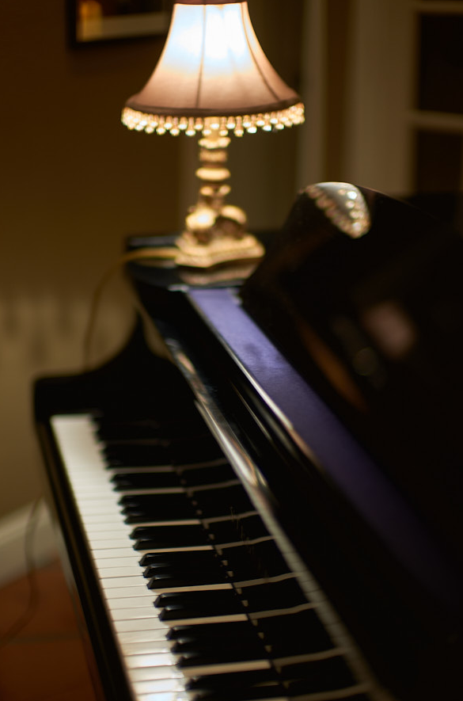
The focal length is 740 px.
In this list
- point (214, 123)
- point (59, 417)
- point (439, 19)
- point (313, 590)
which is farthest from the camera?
point (439, 19)

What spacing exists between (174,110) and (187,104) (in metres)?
0.03

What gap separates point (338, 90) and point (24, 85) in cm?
122

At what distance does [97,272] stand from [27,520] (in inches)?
31.4

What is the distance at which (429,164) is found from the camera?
9.21 feet

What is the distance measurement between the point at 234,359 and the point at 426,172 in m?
1.94

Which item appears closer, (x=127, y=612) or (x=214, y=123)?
(x=127, y=612)

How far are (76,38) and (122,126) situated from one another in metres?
0.28

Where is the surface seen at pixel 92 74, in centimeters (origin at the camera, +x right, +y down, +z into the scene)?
(-39, -77, 207)

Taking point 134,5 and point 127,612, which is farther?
point 134,5

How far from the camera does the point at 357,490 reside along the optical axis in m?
0.86

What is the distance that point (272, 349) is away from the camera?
1.20 m

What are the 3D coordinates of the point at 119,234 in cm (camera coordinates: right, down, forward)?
(-35, -36, 230)

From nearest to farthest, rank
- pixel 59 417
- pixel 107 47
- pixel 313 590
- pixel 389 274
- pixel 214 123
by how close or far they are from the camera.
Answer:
pixel 313 590 → pixel 389 274 → pixel 214 123 → pixel 59 417 → pixel 107 47

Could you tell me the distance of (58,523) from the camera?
1.40 m

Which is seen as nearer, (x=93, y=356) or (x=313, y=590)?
(x=313, y=590)

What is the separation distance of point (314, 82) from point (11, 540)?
5.92 ft

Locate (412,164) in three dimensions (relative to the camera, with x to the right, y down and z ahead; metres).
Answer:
(0.69, -0.71, 2.83)

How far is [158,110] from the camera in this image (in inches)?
53.8

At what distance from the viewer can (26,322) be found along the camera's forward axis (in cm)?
213

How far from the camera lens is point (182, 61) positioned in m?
1.39

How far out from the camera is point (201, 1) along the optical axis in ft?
4.45

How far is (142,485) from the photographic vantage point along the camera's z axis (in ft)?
4.50
